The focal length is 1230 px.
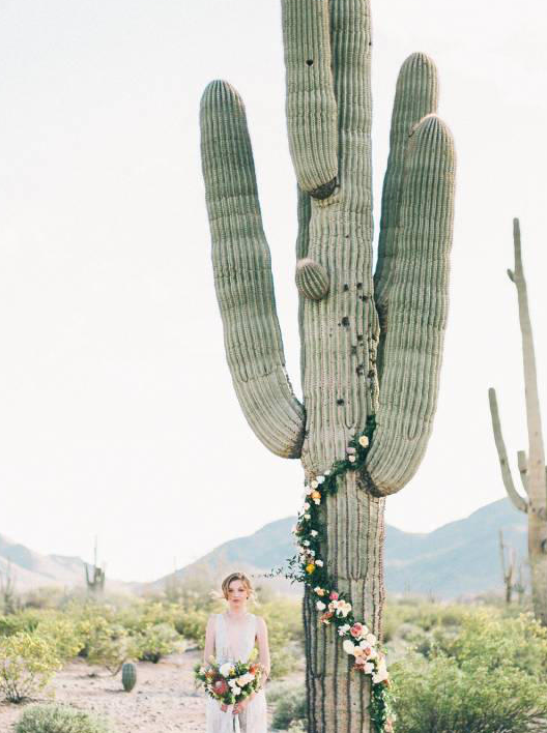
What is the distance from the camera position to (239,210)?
9.10 meters

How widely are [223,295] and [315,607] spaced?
2.36 meters

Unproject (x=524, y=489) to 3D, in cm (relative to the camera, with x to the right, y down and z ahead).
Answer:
(400, 196, 1961)

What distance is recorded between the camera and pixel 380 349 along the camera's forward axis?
888 cm

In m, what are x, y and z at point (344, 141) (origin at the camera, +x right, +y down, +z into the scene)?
(0.52, -1.65, 9.00)

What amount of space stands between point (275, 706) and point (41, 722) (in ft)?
10.8

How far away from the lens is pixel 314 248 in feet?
29.0

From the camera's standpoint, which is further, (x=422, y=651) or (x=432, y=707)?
(x=422, y=651)

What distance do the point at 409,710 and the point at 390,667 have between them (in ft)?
1.35

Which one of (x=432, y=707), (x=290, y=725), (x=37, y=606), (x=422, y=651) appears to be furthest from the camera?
(x=37, y=606)

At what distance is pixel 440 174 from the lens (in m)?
8.82

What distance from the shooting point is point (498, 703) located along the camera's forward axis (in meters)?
10.9

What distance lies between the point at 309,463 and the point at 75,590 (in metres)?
24.3

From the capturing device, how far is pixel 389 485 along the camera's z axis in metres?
8.37

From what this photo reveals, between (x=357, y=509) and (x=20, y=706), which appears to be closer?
(x=357, y=509)

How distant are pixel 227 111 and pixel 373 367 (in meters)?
2.26

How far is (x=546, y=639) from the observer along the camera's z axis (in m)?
16.8

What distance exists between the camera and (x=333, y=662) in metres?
8.22

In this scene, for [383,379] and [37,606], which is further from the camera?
[37,606]

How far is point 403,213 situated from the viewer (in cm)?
888

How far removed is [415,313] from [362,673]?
250cm

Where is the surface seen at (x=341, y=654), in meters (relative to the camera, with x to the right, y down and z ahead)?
(0.45, 1.93, 8.21)

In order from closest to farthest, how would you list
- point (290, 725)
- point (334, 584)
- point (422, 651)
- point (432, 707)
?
point (334, 584) < point (432, 707) < point (290, 725) < point (422, 651)
